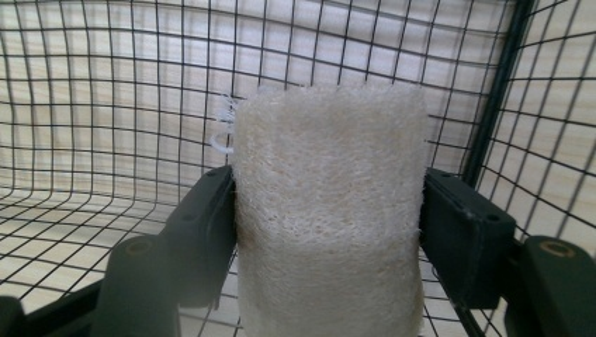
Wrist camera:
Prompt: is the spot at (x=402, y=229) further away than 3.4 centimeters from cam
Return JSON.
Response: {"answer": true}

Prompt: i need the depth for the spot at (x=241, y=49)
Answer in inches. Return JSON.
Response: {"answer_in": 5.8}

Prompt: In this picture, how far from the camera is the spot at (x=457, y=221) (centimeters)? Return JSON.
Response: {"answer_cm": 7.5}

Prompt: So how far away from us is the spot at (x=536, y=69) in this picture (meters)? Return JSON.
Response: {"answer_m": 0.134}

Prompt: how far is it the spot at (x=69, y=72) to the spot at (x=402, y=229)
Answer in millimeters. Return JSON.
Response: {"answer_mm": 182}

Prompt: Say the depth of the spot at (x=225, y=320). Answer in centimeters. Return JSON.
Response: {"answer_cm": 19.3}

